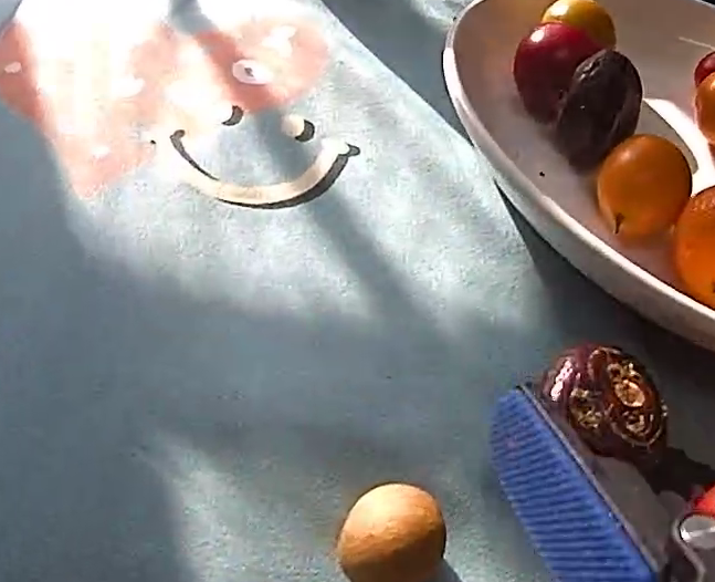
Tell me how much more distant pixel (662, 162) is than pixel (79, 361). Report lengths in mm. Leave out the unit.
35
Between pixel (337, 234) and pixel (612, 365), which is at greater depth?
pixel (337, 234)
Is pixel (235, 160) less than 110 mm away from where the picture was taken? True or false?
False
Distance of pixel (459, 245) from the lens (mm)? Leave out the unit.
237
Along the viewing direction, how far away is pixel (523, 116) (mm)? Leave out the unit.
279
